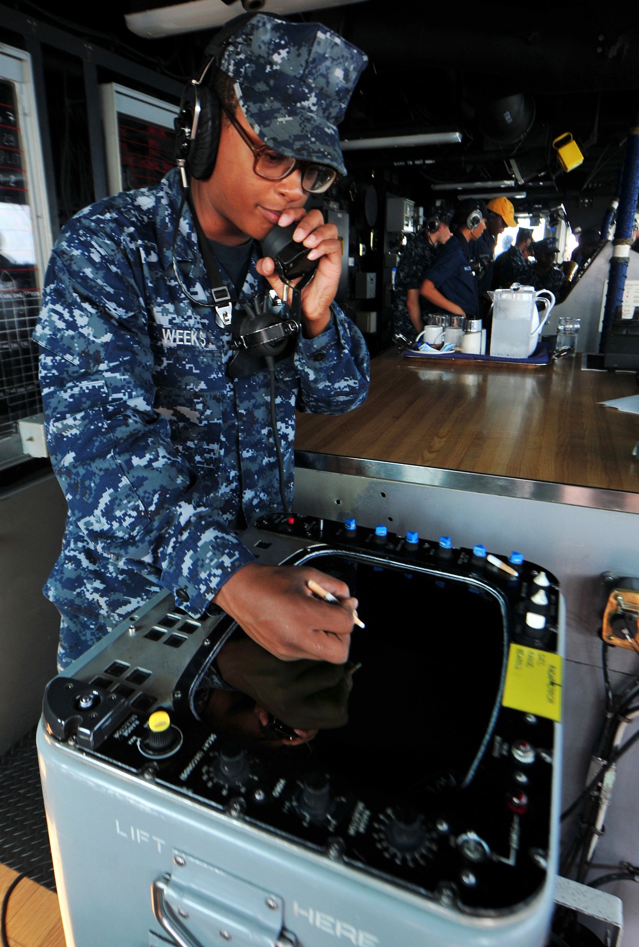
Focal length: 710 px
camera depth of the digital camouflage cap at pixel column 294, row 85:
789 millimeters
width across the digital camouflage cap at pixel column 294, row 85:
202 millimeters
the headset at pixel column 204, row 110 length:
208 millimeters
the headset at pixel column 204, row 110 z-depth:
830 millimeters
